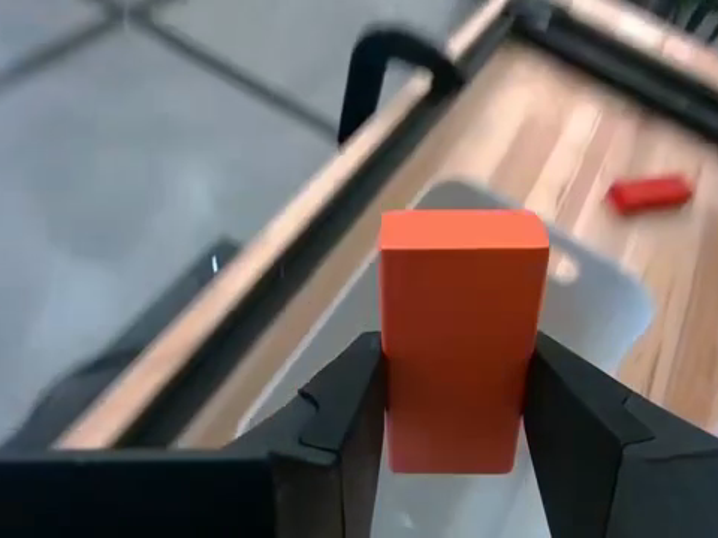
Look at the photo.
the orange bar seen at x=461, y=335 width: 3 centimeters.
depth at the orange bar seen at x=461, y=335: 9 centimeters.
